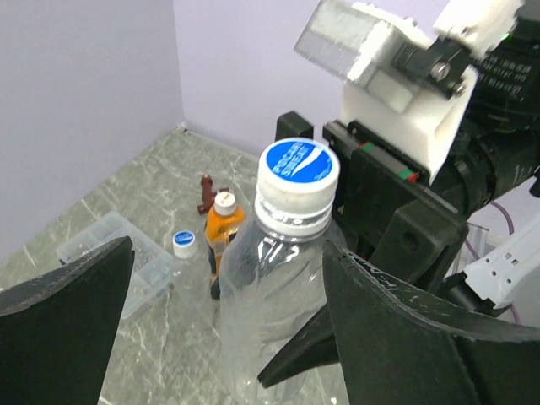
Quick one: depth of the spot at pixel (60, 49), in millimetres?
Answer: The spot at pixel (60, 49) has a depth from the camera of 609 mm.
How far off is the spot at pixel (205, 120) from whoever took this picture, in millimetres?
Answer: Seen from the camera, the spot at pixel (205, 120) lies at a depth of 986 mm.
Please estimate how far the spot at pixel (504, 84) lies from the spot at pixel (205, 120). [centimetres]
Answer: The real-world distance between the spot at pixel (504, 84) and the spot at pixel (205, 120) is approximately 87 cm.
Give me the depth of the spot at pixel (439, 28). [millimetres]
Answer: The camera sees the spot at pixel (439, 28) at a depth of 127 mm.
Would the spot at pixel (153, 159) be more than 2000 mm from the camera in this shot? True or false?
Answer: False
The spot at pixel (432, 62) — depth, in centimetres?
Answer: The camera is separated from the spot at pixel (432, 62) by 13 cm.
